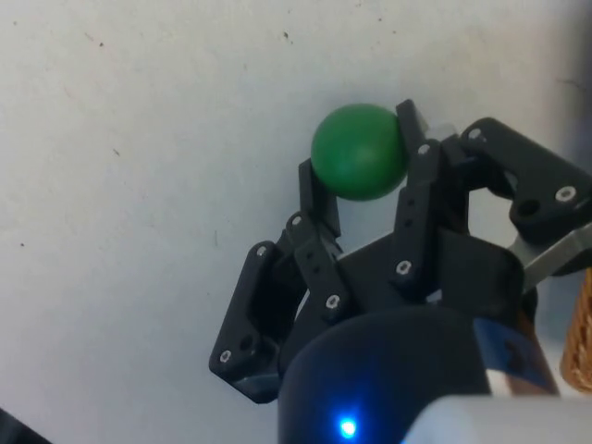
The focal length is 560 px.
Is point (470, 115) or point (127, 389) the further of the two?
point (127, 389)

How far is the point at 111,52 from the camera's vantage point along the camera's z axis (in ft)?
0.976

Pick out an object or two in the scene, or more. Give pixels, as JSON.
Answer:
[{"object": "ball", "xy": [359, 152]}]

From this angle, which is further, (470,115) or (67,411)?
(67,411)

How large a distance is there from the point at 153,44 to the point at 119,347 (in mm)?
259

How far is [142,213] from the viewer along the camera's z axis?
1.200ft

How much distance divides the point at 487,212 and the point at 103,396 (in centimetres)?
36.3

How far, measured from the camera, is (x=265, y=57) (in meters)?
0.293

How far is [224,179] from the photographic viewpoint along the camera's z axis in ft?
1.130

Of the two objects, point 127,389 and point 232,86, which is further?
point 127,389

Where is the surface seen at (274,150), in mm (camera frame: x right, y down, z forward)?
(-14, -48, 328)

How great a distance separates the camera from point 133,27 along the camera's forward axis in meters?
0.288

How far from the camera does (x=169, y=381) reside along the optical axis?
48.0 cm

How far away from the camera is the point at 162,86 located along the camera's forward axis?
308 mm

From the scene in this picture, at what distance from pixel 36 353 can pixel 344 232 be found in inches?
11.22

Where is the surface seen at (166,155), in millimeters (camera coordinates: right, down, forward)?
(-78, -45, 336)

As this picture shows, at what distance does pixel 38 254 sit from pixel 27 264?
0.57 inches

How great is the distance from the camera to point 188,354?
0.456 meters
